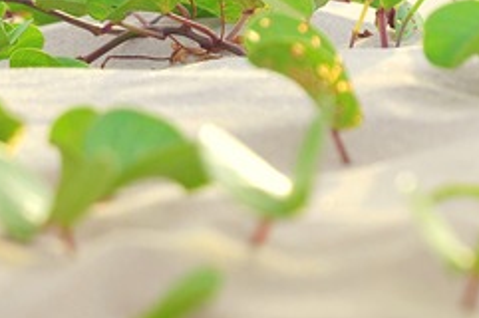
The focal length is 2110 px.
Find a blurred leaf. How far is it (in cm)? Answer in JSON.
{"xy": [171, 311], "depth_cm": 69.0}
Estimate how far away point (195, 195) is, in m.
0.791
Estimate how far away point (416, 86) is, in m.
0.902
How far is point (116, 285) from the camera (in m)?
0.730
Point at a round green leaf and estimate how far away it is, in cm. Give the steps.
Position in the image: (305, 62)
Edge pixels: (251, 18), (360, 114)
Size in the image = √((360 - 251)² + (114 - 18)²) = 145 px
True size ≈ 5.8 cm
Depth = focal length · true size / size in the image = 2110 · 5.8 / 145 = 84.4 cm
